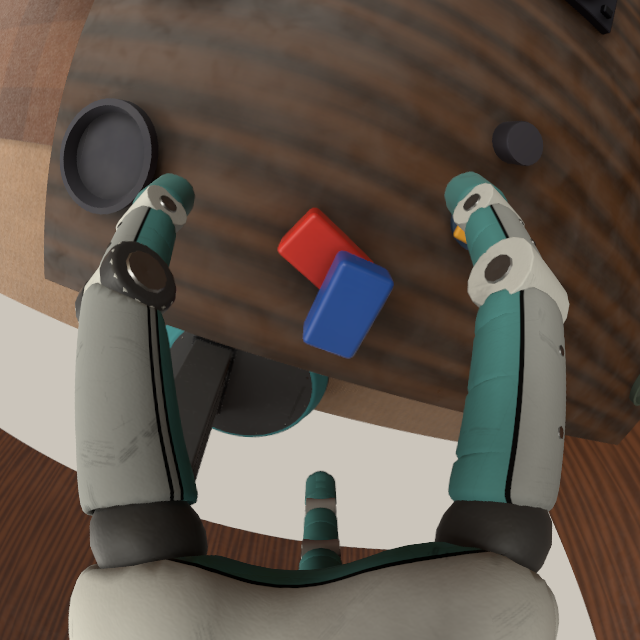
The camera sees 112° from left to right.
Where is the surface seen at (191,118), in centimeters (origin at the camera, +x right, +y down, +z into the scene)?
(-10.2, -16.0, 21.3)

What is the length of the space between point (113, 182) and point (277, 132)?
151mm

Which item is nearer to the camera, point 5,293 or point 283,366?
point 283,366

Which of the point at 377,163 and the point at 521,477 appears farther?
the point at 377,163

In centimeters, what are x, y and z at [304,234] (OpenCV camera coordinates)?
(-1.1, -6.2, 23.4)

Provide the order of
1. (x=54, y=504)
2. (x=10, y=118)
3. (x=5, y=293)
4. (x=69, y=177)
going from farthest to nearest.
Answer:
(x=54, y=504) > (x=5, y=293) > (x=10, y=118) > (x=69, y=177)

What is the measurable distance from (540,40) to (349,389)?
4.388 feet

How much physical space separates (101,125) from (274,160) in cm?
16.3

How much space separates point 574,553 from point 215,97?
81.08 inches

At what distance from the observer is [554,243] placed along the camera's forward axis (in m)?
0.262

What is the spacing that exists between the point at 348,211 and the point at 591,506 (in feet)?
6.035

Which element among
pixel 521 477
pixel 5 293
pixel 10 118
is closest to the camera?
pixel 521 477

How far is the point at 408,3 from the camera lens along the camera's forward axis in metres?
0.165

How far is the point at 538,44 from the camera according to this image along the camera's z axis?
16.9 cm

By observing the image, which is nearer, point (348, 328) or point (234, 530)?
point (348, 328)

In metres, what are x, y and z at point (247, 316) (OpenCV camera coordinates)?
(-0.068, -0.003, 0.301)

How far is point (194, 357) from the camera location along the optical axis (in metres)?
0.864

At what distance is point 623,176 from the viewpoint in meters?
0.219

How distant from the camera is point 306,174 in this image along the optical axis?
9.43 inches

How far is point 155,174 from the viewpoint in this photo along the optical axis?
234mm

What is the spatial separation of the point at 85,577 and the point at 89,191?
1.029ft

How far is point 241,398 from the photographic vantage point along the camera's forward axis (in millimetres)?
1069

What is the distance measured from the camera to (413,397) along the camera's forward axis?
1.155 ft
